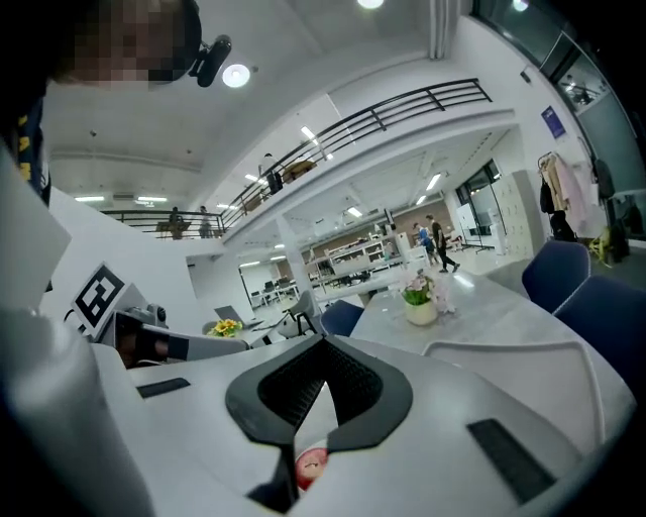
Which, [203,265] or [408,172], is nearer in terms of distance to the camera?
[408,172]

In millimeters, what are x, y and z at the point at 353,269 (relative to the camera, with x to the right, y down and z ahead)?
(553, 108, 2806)

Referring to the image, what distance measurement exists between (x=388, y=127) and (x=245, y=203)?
12.826ft

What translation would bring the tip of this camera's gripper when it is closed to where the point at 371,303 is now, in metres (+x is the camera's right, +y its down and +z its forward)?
(0.301, 0.193, 0.796)

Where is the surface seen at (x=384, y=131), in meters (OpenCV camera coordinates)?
(1.004, -2.202, 2.002)

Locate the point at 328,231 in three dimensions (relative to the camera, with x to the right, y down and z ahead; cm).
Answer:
(8.6, -59.5, 284.7)

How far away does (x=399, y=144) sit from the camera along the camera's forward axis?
2.029 metres

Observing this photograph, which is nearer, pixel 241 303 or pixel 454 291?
pixel 454 291

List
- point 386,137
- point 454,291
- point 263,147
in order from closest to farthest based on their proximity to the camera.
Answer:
point 454,291 < point 386,137 < point 263,147

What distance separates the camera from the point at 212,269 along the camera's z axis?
15.838ft

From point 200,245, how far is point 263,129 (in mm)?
3688

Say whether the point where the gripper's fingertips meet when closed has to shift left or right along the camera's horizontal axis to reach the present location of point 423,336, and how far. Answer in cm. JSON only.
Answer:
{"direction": "right", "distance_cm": 33.1}

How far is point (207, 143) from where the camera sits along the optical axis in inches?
131.62

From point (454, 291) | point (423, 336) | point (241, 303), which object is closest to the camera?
point (423, 336)

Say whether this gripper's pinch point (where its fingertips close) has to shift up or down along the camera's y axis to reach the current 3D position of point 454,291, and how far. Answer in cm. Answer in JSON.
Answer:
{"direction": "down", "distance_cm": 8.2}

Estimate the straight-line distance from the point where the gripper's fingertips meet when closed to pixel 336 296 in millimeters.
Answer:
3301

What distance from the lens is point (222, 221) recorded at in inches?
173.24

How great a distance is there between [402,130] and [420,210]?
463.1 centimetres

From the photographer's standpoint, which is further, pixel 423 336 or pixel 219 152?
pixel 219 152

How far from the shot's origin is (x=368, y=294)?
312.9cm

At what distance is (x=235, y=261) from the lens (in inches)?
225.69

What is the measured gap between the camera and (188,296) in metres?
1.926

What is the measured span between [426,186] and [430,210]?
1.754m

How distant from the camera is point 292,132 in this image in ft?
13.116

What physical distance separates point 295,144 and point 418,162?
4.072 metres

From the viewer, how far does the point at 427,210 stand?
216.76 inches

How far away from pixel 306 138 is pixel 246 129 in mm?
2053
